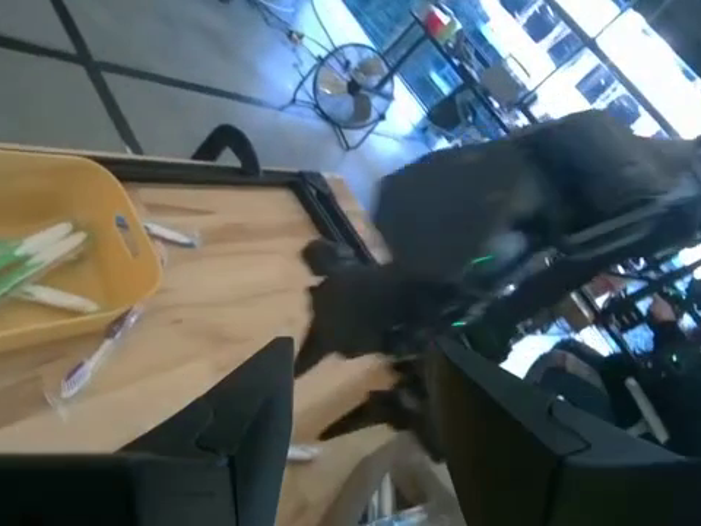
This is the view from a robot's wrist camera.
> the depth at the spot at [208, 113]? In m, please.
2.46 meters.
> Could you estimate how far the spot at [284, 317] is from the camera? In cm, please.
59 centimeters.
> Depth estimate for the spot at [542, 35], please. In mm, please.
4076 millimeters.
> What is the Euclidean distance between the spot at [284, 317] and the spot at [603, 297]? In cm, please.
195 centimeters.
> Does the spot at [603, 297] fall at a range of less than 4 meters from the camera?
Yes.
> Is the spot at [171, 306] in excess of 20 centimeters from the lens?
Yes.
